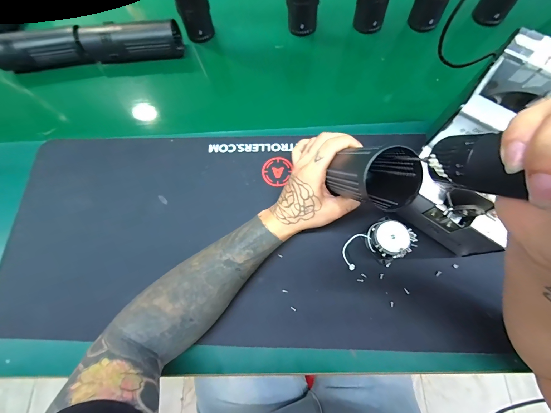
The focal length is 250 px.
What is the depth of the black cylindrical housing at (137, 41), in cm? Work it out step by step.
Edges: (81, 46), (182, 38)
True size ≈ 19.0 cm
Apparent size = √((182 - 81)² + (46 - 38)²) = 101 px
Depth = focal length · true size / apparent size = 250 · 19.0 / 101 = 47.0 cm
